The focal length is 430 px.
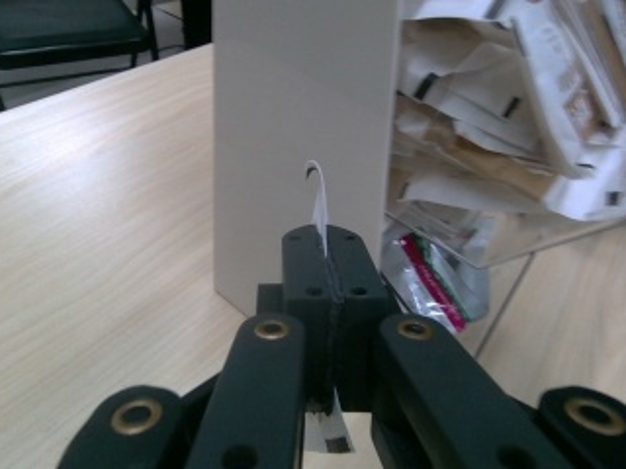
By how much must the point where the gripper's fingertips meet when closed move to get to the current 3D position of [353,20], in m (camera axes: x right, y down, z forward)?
(0.012, -0.073, 0.018)

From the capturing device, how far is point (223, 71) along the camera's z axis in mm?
175

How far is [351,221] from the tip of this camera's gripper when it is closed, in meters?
0.066

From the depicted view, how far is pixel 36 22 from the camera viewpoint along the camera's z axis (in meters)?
0.999

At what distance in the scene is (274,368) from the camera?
6.2 cm

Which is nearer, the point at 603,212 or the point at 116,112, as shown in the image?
the point at 603,212

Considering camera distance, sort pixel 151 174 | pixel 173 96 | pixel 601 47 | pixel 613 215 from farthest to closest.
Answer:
pixel 173 96, pixel 151 174, pixel 601 47, pixel 613 215

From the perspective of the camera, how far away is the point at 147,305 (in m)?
0.272

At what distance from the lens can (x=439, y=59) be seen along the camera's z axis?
0.134 m

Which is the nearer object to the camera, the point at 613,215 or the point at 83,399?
the point at 613,215

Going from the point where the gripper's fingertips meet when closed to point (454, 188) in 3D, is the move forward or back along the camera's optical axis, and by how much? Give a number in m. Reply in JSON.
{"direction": "forward", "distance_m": 0.044}

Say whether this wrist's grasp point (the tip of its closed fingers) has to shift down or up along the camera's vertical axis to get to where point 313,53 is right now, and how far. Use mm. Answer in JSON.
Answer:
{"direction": "up", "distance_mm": 69}

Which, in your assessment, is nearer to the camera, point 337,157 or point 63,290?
point 337,157

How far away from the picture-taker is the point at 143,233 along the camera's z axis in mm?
311

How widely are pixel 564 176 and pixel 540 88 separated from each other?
29 millimetres

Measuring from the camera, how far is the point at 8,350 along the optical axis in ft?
0.764

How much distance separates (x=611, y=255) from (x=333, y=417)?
405 mm

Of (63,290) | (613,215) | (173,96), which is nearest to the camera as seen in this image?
(613,215)

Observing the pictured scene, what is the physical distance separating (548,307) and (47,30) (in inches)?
46.73

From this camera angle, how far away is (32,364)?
231 millimetres

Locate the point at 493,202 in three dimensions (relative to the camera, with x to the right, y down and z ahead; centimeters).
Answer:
(6.1, -1.1, 15.0)

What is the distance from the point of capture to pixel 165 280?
288 mm

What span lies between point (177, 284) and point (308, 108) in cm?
17.8

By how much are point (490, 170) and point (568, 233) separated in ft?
0.099

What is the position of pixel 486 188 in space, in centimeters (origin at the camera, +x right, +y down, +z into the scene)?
(5.9, -1.6, 15.2)

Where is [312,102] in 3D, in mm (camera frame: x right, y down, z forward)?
(-1, -49, 157)

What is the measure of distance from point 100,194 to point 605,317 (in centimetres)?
40.7
